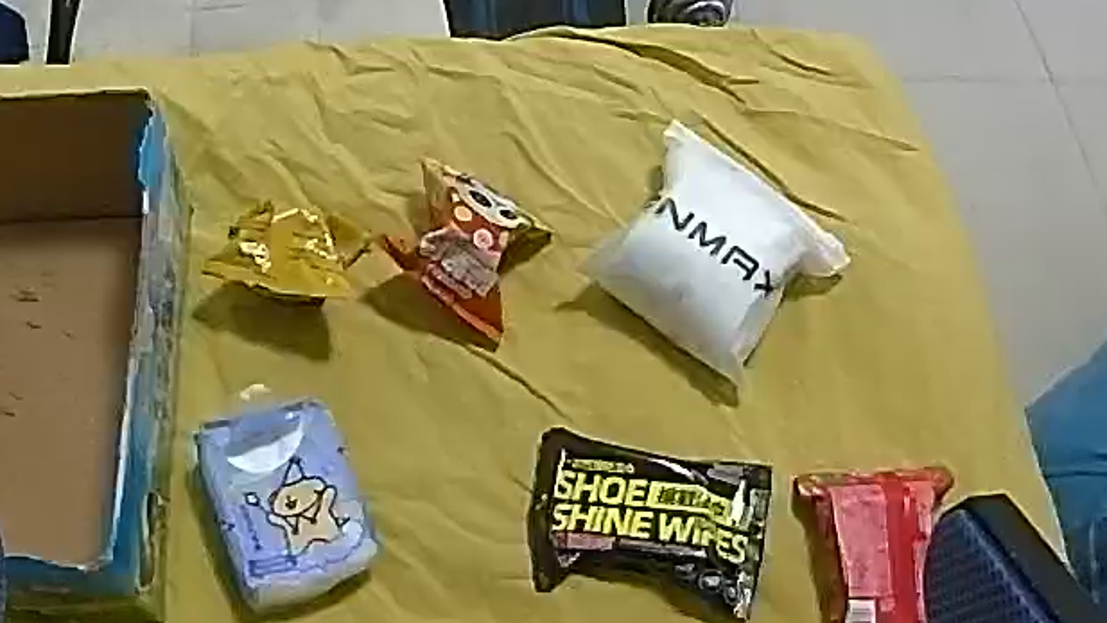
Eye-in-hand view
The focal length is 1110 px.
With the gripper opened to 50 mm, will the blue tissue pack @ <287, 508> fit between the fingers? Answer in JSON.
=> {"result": false}
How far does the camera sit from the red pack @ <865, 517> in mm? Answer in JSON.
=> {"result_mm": 512}
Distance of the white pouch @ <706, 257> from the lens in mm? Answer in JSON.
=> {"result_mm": 583}
